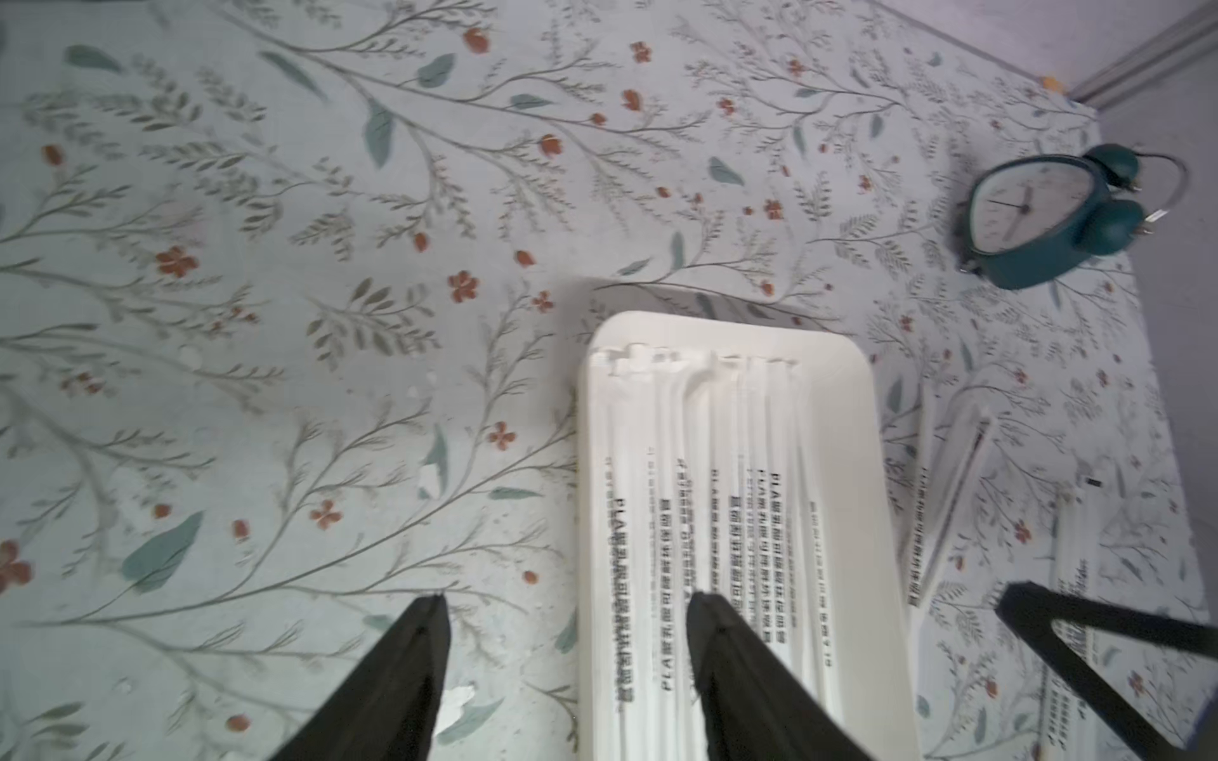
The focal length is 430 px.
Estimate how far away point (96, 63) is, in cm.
19.1
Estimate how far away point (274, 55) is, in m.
0.218
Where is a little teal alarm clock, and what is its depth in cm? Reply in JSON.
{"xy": [1047, 217], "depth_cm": 32.4}
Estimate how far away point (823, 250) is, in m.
0.323
